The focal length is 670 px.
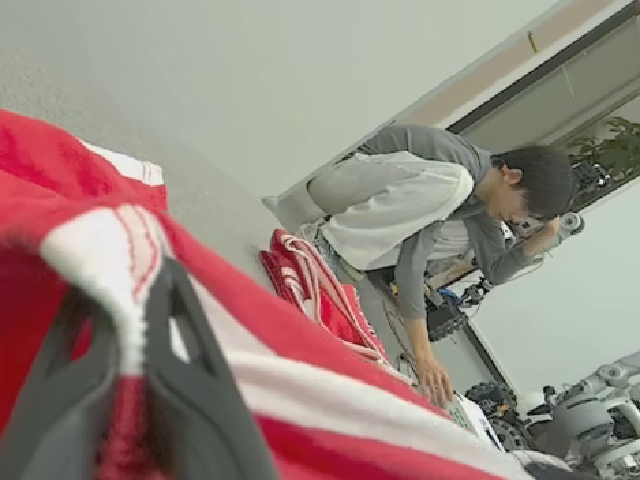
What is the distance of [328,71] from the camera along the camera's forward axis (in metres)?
1.135

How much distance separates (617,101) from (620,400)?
223.9 centimetres

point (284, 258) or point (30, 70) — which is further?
point (284, 258)

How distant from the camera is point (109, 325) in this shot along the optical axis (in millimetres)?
80

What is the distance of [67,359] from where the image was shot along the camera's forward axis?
0.253 feet

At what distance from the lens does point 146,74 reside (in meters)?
0.935

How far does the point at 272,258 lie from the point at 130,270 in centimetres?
49.4

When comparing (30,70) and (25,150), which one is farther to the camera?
(30,70)

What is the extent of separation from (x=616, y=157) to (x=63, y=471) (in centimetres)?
467.6

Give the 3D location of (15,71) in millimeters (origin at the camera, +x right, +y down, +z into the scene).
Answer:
(-182, -106, 380)

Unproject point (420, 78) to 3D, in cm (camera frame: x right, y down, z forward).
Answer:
(16.7, -28.3, 127.4)

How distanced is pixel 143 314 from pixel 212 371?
0.011 m

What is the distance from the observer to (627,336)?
405.2 cm

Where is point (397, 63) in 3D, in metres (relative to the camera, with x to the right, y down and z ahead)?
(0.123, -0.296, 1.209)

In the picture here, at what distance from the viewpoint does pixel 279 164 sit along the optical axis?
1.291 metres

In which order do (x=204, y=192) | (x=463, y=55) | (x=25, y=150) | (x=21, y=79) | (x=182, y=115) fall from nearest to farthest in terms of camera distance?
(x=25, y=150), (x=21, y=79), (x=204, y=192), (x=182, y=115), (x=463, y=55)

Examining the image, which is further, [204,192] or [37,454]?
[204,192]

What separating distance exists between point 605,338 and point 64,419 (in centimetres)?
430.4

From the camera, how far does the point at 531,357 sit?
13.709ft

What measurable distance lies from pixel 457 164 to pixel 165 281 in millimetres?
2294

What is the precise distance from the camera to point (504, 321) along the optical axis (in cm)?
427.7

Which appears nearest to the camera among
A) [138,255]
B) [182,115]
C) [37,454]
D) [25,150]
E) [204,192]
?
[37,454]

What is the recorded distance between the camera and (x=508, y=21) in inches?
49.54
